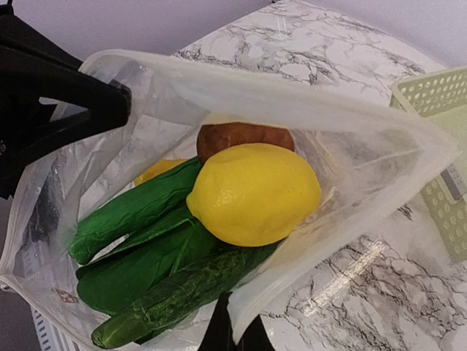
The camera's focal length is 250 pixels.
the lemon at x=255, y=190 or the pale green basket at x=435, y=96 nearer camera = the lemon
